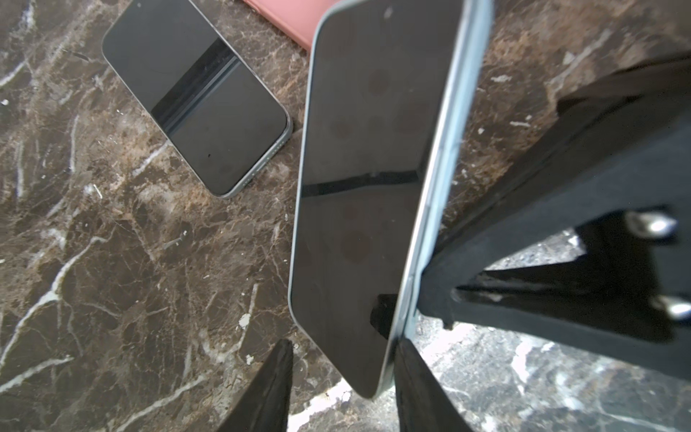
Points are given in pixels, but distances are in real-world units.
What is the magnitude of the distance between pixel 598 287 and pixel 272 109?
0.555 feet

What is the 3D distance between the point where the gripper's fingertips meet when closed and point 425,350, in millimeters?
70

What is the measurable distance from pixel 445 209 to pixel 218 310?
156 mm

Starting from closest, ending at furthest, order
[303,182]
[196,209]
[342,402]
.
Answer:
[303,182], [342,402], [196,209]

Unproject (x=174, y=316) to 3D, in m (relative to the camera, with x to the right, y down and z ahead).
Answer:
(-0.115, 0.064, 0.166)

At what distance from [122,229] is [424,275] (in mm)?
209

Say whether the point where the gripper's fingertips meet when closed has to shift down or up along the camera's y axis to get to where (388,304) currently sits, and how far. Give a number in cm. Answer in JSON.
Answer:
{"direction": "up", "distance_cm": 2.1}

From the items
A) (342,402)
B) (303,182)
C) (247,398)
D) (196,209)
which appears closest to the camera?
(247,398)

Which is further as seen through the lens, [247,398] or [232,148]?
[232,148]

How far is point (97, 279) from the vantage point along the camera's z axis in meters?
0.177

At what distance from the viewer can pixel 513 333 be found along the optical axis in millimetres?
132

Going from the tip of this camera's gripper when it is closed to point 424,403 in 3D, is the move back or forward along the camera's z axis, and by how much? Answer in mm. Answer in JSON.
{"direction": "back", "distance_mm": 29}

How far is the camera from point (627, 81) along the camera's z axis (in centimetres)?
7.3

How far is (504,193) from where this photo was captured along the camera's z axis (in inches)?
3.01

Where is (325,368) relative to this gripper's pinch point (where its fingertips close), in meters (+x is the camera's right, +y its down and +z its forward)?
(-0.010, 0.036, 0.054)

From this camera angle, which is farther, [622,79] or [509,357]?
[509,357]

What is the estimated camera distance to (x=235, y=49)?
16.6 cm

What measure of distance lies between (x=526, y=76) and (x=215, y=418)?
0.273 metres

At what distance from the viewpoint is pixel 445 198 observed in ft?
0.263

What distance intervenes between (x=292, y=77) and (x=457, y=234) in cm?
13.9

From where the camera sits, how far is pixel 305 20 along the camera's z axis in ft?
0.508

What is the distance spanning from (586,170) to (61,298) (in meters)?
0.303

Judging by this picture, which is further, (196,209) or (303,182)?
(196,209)

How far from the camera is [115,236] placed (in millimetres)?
176

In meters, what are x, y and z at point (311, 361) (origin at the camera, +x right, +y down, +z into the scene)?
(-0.019, 0.084, 0.149)

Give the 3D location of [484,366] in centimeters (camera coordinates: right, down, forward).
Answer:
(7.9, 7.8, 13.4)

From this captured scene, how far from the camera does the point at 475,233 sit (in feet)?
0.245
